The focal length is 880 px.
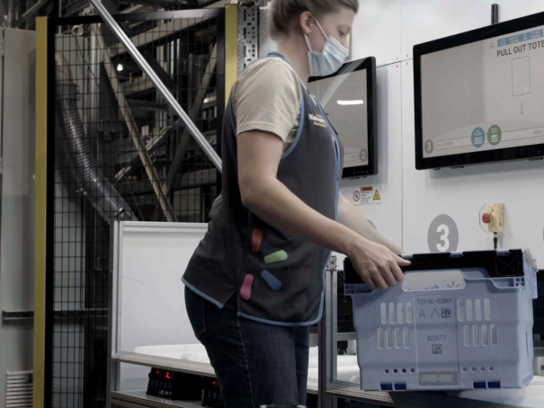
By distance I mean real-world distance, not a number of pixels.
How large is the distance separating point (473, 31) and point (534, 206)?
80cm

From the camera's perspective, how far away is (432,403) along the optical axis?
2.27 meters

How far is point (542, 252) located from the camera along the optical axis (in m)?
3.37

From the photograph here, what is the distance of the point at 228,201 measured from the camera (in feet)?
6.47

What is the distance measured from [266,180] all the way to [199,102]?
9.15 ft

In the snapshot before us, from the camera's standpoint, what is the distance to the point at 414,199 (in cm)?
403

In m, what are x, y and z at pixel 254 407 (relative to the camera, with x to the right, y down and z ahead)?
(-0.04, 0.44, 1.92)

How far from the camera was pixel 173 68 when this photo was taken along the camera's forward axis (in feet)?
15.3

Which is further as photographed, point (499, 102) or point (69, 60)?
point (69, 60)

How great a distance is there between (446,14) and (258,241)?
7.63 feet

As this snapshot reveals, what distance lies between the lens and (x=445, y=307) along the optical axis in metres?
2.13

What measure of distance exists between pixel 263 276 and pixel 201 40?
2.80 meters

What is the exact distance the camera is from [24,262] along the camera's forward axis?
4.92 metres

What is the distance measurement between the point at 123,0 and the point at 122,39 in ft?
4.12

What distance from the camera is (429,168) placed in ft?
12.8

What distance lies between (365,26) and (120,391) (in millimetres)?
2088

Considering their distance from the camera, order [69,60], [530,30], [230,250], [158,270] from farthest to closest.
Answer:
1. [69,60]
2. [158,270]
3. [530,30]
4. [230,250]

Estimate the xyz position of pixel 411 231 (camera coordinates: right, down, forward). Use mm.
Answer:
(639, 126, 4029)

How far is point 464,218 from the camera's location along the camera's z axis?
3746 millimetres

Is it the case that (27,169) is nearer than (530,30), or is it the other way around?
(530,30)

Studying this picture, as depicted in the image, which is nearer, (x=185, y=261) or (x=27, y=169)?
(x=185, y=261)

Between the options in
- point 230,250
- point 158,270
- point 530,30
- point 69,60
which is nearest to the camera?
point 230,250

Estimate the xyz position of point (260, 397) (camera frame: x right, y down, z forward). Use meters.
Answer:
(-0.02, 0.41, 1.90)
